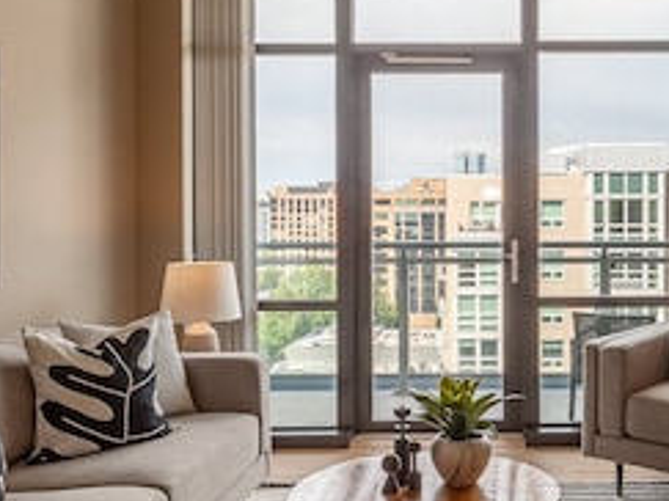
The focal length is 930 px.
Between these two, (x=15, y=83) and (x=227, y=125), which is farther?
(x=227, y=125)

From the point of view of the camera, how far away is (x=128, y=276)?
473 cm

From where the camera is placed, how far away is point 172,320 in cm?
381

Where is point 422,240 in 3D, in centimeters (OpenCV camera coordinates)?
(47, -5, 484)

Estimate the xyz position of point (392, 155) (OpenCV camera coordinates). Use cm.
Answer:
(31, -50, 482)

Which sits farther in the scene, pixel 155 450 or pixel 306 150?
pixel 306 150

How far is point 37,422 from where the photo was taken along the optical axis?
301 centimetres

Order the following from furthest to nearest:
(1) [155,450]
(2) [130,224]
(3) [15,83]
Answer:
(2) [130,224] > (3) [15,83] > (1) [155,450]

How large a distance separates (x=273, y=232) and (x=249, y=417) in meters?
1.48

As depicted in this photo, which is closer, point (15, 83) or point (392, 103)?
point (15, 83)

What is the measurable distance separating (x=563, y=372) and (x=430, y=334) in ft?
2.36

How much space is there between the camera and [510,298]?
189 inches

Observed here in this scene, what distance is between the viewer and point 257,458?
3.57 m

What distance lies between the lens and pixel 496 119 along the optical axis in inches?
188

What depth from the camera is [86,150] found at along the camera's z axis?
4272mm

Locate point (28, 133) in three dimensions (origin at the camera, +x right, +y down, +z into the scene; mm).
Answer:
(-1181, -462, 3740)

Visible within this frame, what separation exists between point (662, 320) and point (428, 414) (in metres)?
2.57

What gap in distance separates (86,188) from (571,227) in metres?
2.39

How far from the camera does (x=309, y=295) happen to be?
487 cm

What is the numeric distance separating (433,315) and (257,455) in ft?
5.22

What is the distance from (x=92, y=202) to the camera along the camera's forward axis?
171 inches

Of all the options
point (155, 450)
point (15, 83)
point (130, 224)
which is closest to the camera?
point (155, 450)

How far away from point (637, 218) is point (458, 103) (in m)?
1.11
